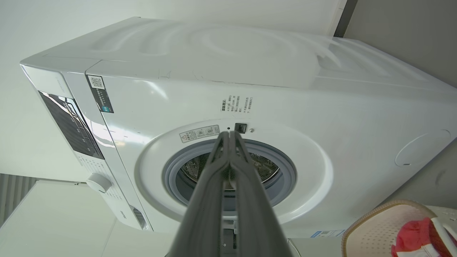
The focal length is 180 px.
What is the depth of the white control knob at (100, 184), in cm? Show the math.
Physical span ≈ 5.4 cm
Opposite edges: (89, 176), (108, 189)
Apparent span = sqrt((108 - 89)^2 + (189 - 176)^2) = 23 px
Depth = focal length * physical span / apparent span = 180 * 5.4 / 23 = 42.3 cm
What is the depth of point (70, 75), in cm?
25.3
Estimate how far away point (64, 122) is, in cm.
32.3
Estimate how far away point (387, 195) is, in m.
0.48
